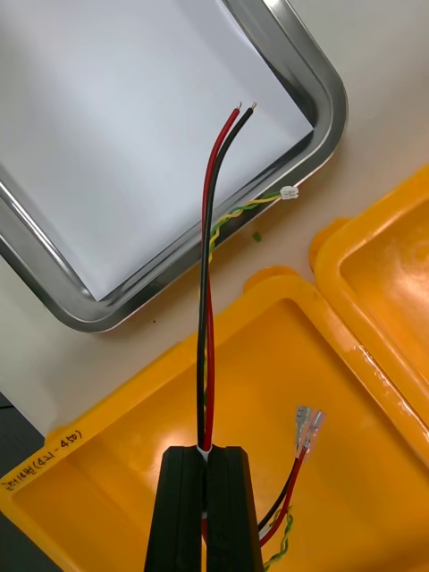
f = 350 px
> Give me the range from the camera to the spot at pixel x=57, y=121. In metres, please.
Approximately 0.266 m.
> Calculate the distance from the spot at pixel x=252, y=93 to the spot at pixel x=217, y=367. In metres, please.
Close to 0.213 m.
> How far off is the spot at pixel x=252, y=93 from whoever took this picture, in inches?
About 9.6 in from the camera.
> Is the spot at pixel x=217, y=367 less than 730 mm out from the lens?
Yes
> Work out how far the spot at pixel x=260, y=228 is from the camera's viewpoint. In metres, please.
0.271 m.
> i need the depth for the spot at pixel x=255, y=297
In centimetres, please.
Close to 21.6 cm.
